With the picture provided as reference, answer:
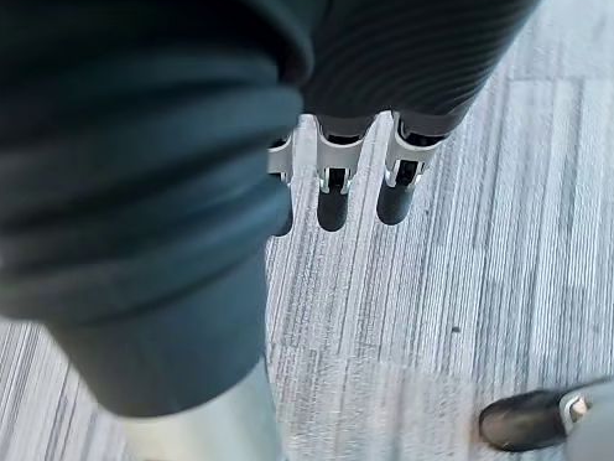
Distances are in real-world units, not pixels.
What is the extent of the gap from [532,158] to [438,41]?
56.5cm

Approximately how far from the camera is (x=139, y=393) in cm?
5.9

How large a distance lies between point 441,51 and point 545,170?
22.03 inches

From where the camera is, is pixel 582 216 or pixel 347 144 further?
pixel 582 216

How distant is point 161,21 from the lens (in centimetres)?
4.6

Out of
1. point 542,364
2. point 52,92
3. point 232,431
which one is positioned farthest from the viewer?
point 542,364

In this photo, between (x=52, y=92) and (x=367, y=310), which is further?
(x=367, y=310)

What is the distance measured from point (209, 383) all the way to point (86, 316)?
2.2 cm

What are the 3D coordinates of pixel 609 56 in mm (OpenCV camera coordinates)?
(432, -247, 549)

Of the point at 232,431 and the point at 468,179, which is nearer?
the point at 232,431

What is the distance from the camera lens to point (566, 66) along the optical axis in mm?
564

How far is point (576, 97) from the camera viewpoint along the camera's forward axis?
0.551 meters

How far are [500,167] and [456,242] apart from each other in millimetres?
128

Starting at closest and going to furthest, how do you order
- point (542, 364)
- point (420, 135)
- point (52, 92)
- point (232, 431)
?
point (52, 92) → point (232, 431) → point (420, 135) → point (542, 364)

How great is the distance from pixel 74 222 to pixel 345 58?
59 mm

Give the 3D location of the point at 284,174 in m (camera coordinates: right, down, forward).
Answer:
(-0.009, -0.022, 0.151)

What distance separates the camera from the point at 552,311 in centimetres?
49.6

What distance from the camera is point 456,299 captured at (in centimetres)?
53.0

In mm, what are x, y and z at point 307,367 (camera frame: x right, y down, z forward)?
(2, 212, 563)

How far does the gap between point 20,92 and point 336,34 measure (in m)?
0.051

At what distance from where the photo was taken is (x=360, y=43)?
0.245 feet

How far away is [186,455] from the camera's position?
6.4cm

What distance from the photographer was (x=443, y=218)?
1.847ft
